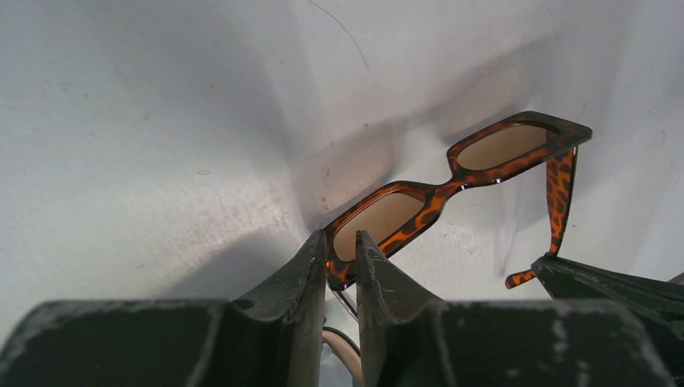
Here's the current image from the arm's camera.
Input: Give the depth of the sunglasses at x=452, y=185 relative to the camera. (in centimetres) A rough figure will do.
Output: Approximately 16 centimetres.
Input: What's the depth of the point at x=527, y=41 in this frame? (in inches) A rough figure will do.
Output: Somewhere near 7 inches.
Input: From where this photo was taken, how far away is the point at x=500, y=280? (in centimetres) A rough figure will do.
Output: Estimated at 28 centimetres.
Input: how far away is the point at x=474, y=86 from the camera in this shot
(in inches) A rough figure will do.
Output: Roughly 7 inches from the viewpoint.
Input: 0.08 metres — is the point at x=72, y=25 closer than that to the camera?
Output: no
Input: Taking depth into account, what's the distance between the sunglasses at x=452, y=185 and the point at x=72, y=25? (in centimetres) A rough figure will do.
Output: 16 centimetres
